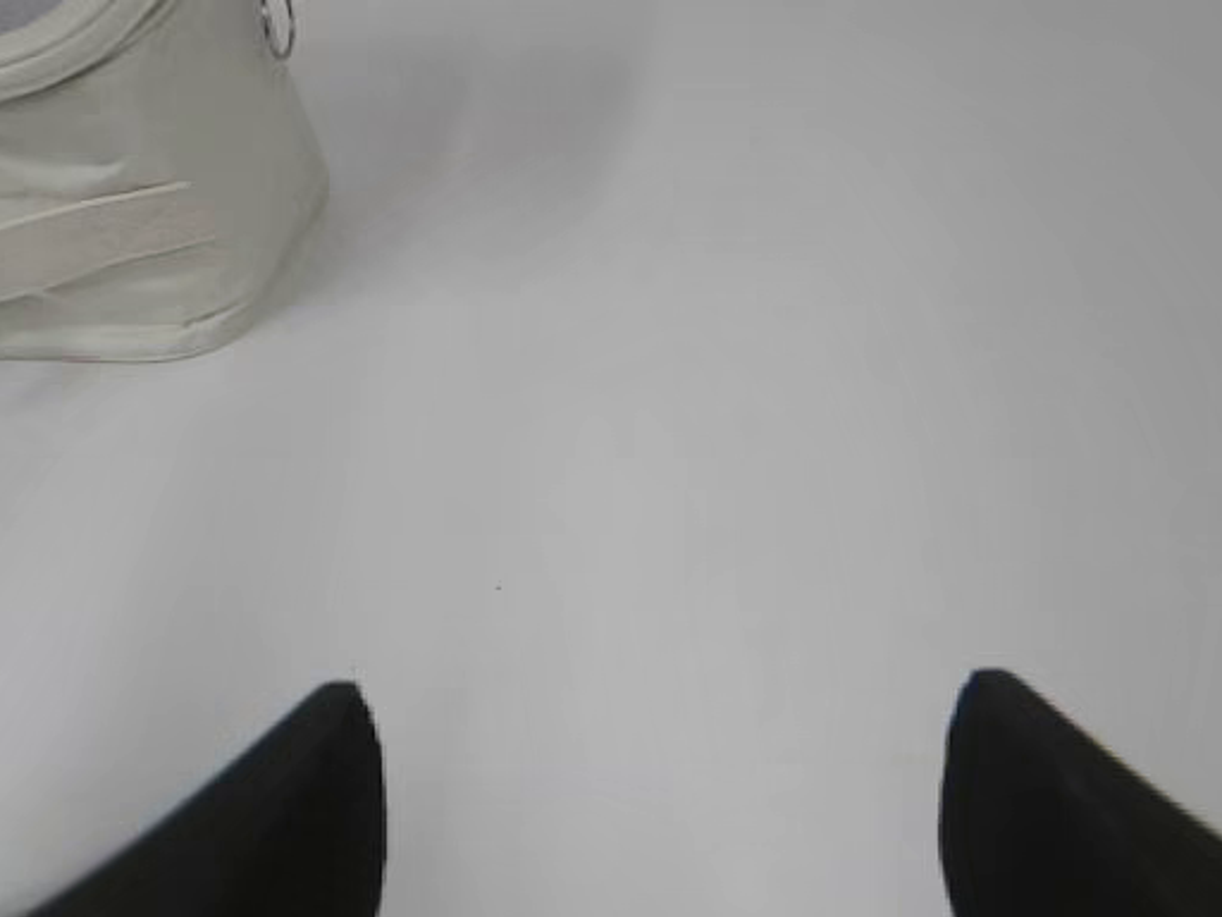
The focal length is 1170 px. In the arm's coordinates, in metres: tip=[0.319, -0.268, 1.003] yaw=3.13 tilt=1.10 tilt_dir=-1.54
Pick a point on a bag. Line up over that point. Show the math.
Bag: pixel (89, 204)
Where the gripper would land: below the picture
Offset right in the picture ≈ -0.197 m
Offset up in the picture ≈ 0.280 m
Picture right, in the arm's axes = (cos(yaw), sin(yaw)) = (cos(3.13), sin(3.13)) = (-1.000, 0.012)
Picture up, in the arm's axes = (-sin(yaw), cos(yaw)) = (-0.012, -1.000)
Move = offset right · picture right + offset up · picture up = -0.197 · (-1.000, 0.012) + 0.280 · (-0.012, -1.000) = (0.194, -0.282) m
Goal = tip + move = (0.319, -0.268) + (0.194, -0.282) = (0.513, -0.550) m
Distance to move = √(0.194² + (-0.282)²) = 0.342 m
Lined up before the move (within 0.02 m)? 0.342 ≥ 0.02, so no
